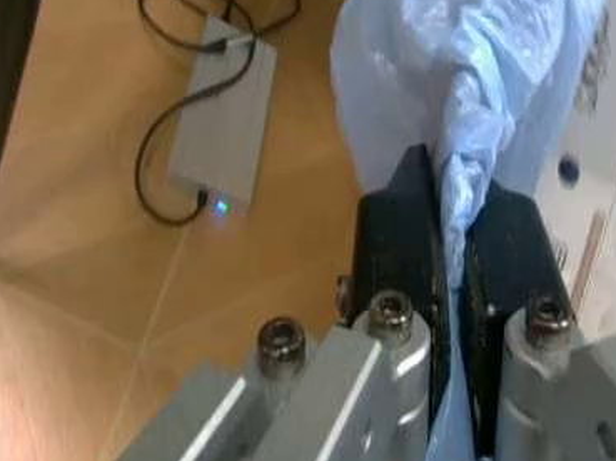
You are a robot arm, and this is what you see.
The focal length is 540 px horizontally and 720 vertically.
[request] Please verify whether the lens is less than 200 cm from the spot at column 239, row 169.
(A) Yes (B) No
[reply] A
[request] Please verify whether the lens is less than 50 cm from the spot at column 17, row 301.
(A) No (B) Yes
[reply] A
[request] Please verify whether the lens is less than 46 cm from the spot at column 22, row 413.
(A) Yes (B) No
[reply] B
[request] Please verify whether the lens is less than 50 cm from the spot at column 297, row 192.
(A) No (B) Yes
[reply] A
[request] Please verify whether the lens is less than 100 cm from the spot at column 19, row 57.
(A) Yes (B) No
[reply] A
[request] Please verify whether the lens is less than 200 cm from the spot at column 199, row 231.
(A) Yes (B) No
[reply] A
